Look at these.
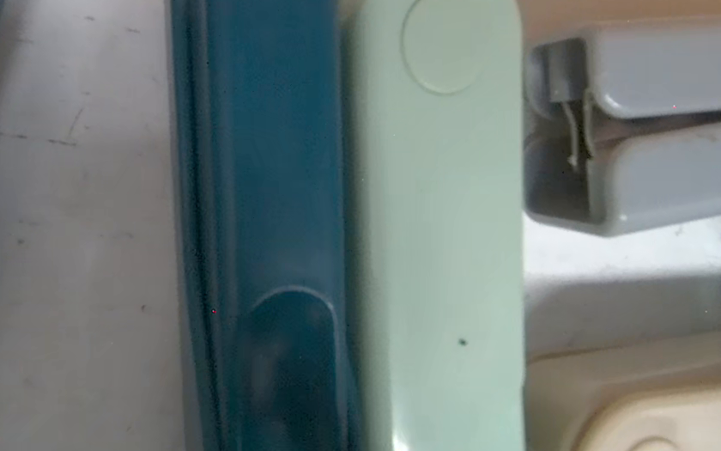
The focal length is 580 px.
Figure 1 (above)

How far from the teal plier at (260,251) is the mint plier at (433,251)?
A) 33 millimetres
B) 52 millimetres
A
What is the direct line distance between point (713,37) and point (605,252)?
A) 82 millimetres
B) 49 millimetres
B
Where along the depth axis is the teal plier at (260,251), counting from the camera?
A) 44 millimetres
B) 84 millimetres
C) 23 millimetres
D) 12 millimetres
B
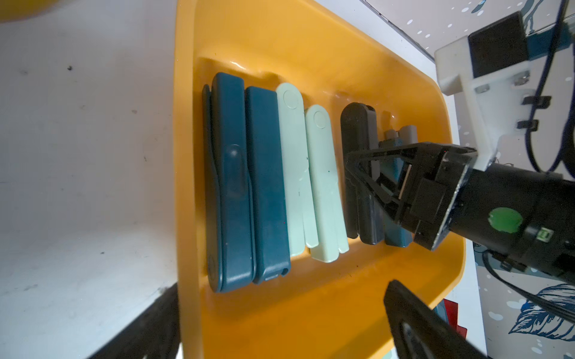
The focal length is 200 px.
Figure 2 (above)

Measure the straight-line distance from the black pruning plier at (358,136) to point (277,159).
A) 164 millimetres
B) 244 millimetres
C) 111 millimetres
C
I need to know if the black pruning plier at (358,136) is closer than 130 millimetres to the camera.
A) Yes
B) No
B
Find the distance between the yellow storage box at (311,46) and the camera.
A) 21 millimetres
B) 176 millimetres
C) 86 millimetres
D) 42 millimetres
B
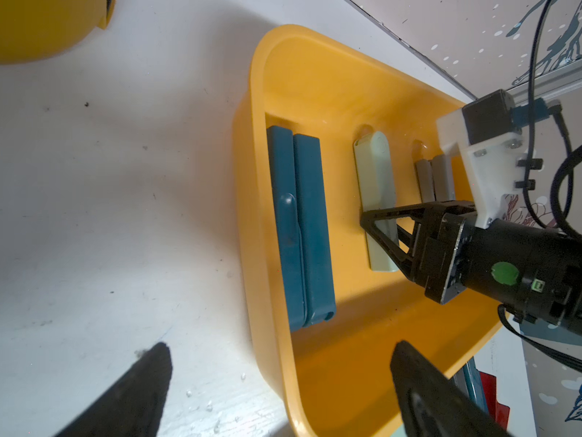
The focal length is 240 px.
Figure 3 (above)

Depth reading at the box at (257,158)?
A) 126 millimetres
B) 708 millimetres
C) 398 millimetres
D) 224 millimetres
A
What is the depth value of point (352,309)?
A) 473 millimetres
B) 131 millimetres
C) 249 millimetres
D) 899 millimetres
C
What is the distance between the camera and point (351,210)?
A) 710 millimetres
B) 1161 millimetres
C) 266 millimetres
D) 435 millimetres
C
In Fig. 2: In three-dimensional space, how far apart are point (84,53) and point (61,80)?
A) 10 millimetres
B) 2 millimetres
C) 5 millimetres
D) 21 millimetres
D
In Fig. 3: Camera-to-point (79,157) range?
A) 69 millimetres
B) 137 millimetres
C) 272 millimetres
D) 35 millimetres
B
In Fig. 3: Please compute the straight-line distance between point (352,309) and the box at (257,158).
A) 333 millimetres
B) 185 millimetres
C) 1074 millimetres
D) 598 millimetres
B
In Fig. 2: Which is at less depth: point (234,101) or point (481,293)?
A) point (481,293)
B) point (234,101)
B
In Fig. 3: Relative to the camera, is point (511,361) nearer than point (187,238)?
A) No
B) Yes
A
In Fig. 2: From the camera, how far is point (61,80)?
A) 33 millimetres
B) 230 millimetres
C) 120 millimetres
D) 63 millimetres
C
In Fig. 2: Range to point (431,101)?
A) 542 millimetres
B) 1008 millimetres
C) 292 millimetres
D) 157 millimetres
C
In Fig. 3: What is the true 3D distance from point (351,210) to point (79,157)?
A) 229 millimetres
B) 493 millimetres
A
